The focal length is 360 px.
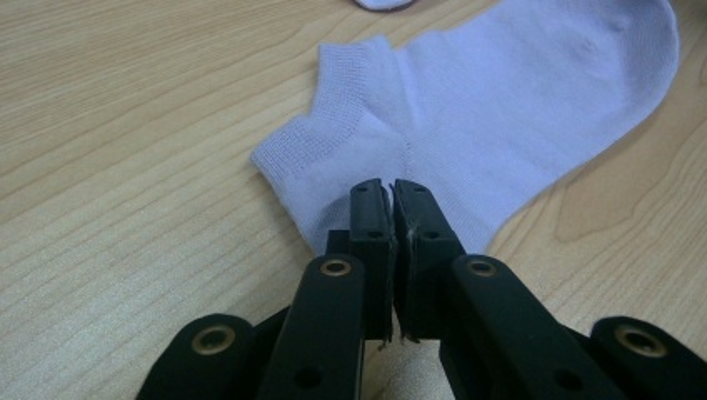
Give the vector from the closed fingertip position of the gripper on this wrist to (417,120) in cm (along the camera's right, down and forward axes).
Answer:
(1.4, -3.7, 2.0)

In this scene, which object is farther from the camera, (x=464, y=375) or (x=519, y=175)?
(x=519, y=175)

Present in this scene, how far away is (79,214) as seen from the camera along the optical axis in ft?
0.346

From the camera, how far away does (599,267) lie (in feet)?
0.385

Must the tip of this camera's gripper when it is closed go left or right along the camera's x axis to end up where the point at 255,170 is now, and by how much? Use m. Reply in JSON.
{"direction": "left", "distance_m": 0.041}

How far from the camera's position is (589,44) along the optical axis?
0.543ft

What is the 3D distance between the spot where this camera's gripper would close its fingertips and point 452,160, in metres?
0.031

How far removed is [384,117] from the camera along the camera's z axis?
12.6 cm

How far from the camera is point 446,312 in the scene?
72 millimetres

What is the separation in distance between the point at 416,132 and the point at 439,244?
62 millimetres

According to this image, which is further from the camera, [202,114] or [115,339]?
[202,114]

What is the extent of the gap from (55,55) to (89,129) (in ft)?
0.127

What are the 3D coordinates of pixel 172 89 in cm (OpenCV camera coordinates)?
(-6.6, -4.1, 13.1)

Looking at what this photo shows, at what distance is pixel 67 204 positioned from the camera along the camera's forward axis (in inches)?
4.19

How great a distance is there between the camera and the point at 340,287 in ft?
0.208

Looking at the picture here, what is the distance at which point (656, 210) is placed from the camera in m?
0.131

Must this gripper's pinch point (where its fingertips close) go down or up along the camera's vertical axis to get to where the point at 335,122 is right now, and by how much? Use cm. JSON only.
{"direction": "up", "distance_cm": 3.2}

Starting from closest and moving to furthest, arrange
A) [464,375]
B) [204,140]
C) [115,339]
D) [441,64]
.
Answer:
[464,375] < [115,339] < [204,140] < [441,64]

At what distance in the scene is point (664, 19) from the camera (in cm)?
15.9

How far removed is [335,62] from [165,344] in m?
0.109

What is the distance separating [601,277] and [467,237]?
0.051 metres

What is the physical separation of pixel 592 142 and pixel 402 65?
0.266ft

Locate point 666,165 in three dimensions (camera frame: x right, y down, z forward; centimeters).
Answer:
(12.4, -1.4, 14.2)

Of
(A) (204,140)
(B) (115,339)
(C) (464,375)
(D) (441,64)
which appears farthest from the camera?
(D) (441,64)

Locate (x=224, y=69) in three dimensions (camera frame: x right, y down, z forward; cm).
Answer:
(-5.0, -5.0, 13.8)

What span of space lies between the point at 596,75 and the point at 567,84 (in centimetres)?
1.7
